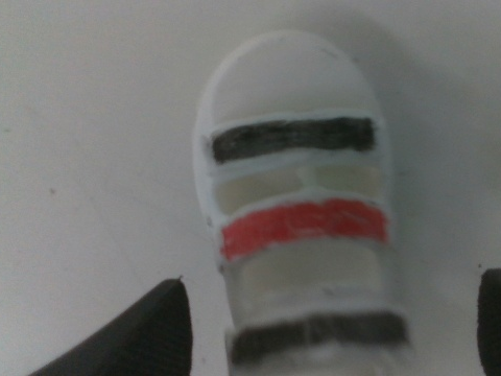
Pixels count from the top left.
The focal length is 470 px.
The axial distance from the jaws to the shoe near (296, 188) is 0.01 metres.
